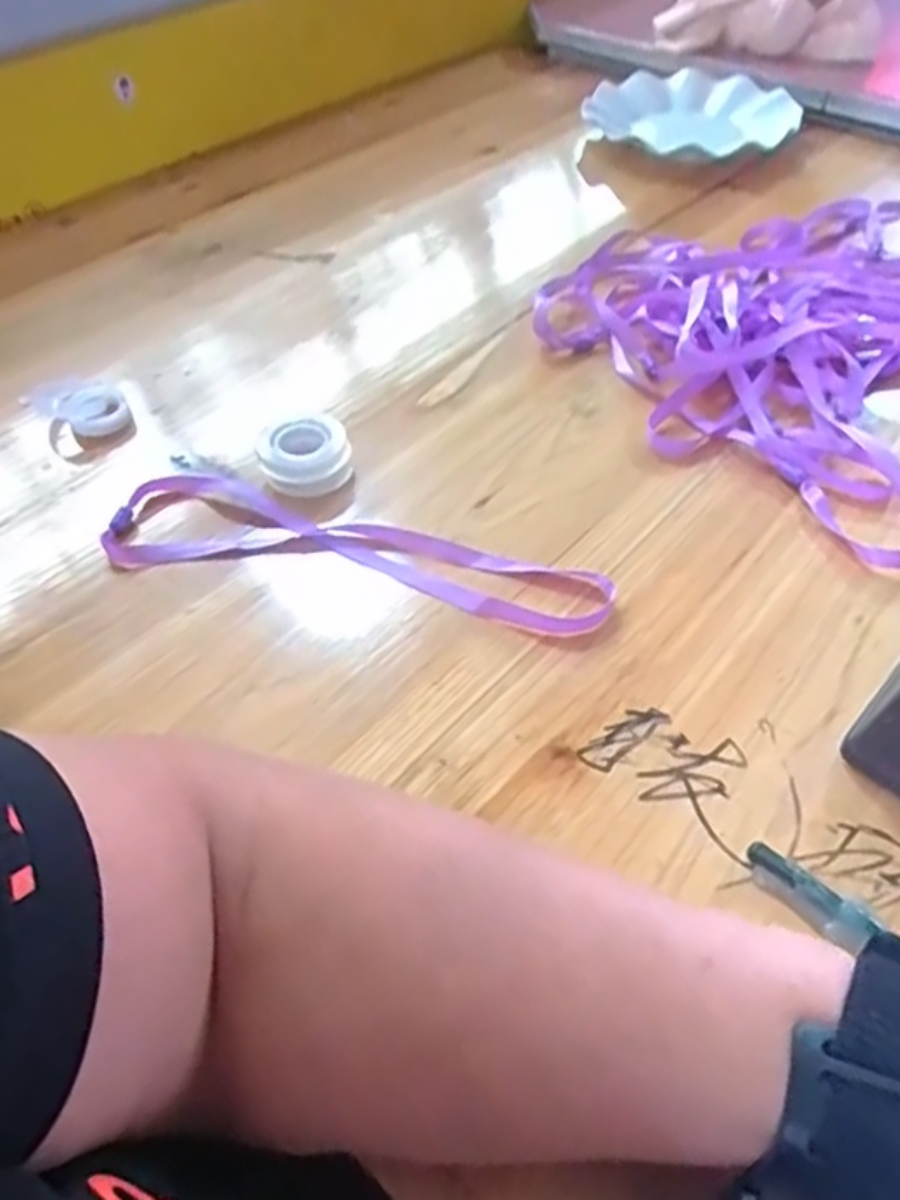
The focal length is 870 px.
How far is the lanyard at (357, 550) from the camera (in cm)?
43.0
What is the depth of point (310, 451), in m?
0.46
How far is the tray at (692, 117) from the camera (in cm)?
79.2
